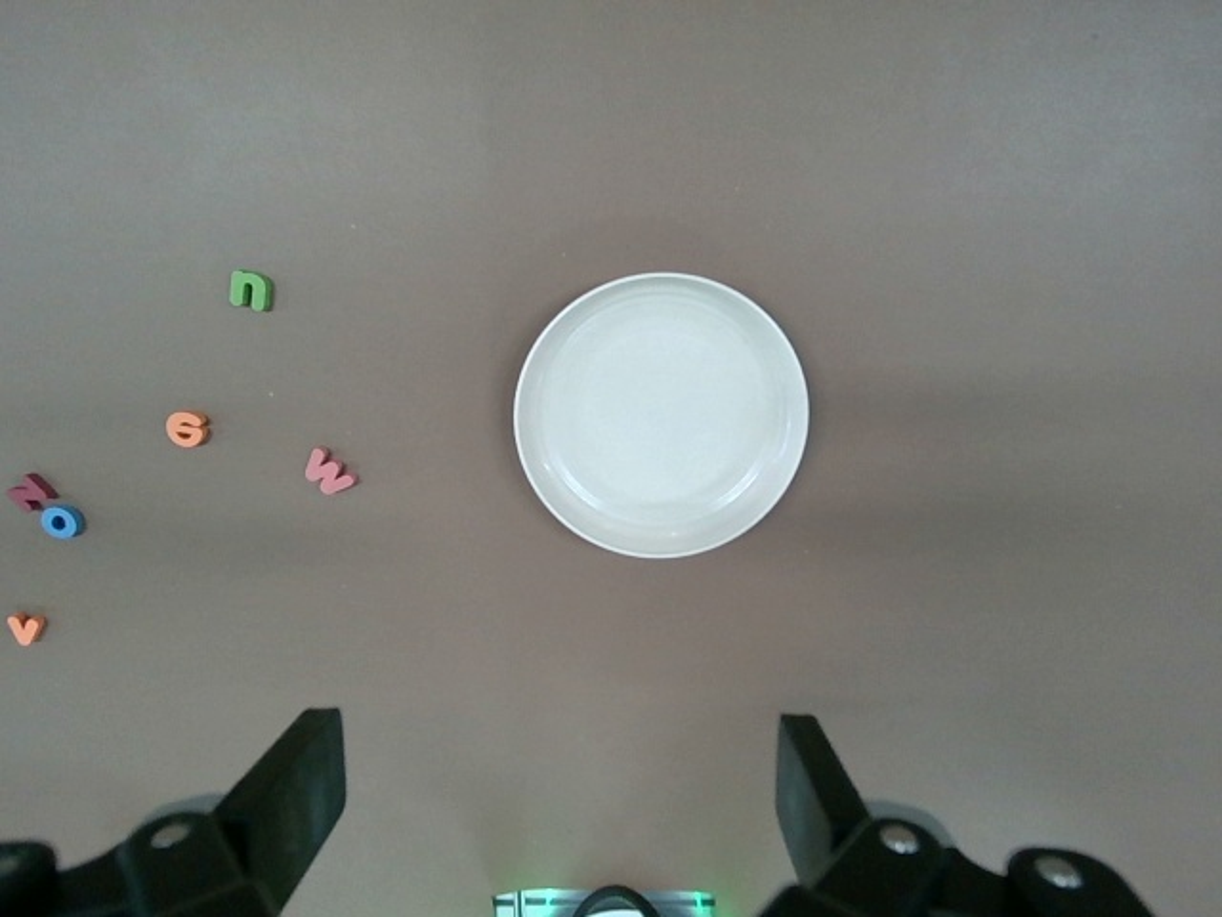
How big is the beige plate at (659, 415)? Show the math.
Real span ≈ 20.1 cm
Opposite edges: (512, 416), (808, 416)
Span in pixels = 808 - 512 = 296 px
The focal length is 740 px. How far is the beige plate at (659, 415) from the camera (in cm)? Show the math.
Depth = focal length · real span / span in pixels = 740 · 20.1 / 296 = 50.3 cm
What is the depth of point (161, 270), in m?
0.496
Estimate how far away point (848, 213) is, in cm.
48.2
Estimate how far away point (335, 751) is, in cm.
14.7
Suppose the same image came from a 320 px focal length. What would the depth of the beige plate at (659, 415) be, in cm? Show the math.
Depth = focal length · real span / span in pixels = 320 · 20.1 / 296 = 21.7 cm
